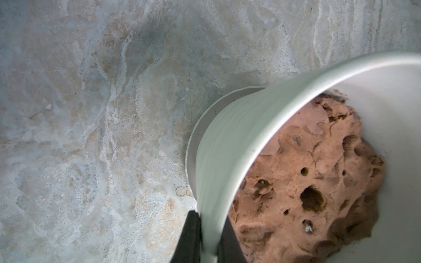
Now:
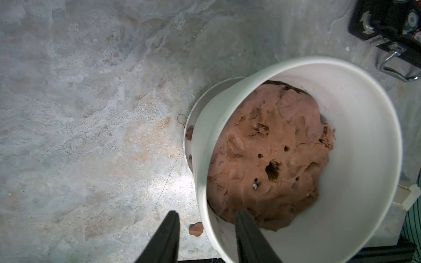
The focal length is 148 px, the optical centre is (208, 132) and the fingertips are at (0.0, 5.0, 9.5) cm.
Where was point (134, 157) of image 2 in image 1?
[167, 253]
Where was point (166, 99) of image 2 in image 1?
[155, 188]
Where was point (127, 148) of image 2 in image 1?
[156, 250]
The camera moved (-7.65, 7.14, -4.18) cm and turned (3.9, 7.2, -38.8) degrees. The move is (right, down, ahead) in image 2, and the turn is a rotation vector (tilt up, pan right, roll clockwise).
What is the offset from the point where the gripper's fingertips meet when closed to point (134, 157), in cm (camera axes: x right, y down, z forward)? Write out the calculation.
In image 1: (167, 253)
Lens distortion: small, but non-square pixels can throw off triangulation
Estimated depth ≈ 26.7 cm
Right of the camera ≈ -13.4 cm
Down from the camera ≈ 4.1 cm
Offset = (right, down, depth) − fingertips = (-13.4, 4.1, 26.7) − (0.0, 5.0, 9.5) = (-13.4, -0.9, 17.2) cm
Would closing now pinch that exact spot? no
